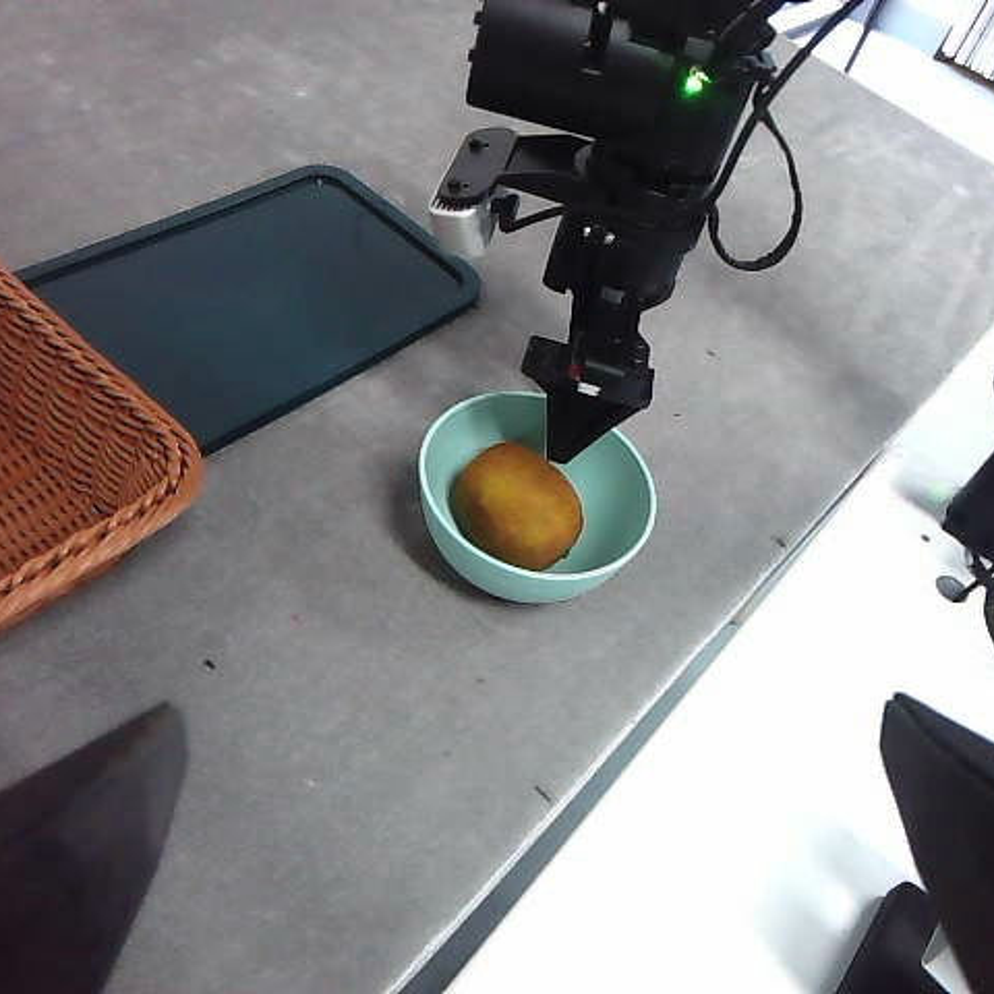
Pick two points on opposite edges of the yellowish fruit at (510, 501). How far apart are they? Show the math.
True size ≈ 6.8 cm
Opposite edges: (470, 461), (565, 556)
Apparent size = sqrt((565 - 470)^2 + (556 - 461)^2) = 134 px
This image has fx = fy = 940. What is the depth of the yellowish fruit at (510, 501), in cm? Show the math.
Depth = focal length * true size / apparent size = 940 * 6.8 / 134 = 47.7 cm
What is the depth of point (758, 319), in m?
0.682
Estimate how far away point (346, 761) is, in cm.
40.3
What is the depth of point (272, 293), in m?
0.571
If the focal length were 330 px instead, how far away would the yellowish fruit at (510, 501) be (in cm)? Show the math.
Depth = focal length * true size / apparent size = 330 * 6.8 / 134 = 16.7 cm
